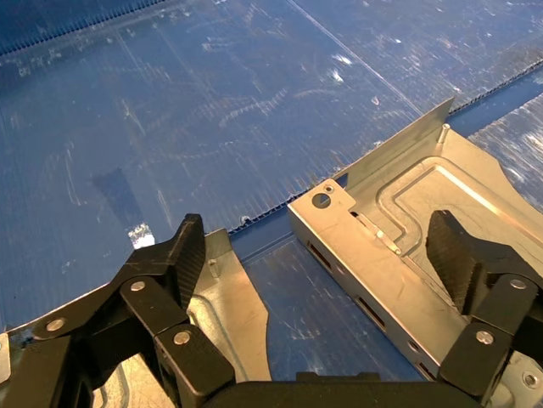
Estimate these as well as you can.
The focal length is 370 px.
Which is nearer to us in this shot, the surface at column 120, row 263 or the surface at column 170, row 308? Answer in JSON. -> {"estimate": "surface at column 170, row 308"}
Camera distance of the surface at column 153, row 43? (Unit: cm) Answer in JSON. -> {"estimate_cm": 27.5}
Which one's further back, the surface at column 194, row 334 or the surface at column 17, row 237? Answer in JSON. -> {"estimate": "surface at column 17, row 237"}
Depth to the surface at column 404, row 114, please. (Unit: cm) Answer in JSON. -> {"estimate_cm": 21.6}
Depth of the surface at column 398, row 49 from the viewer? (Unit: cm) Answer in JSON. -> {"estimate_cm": 24.9}
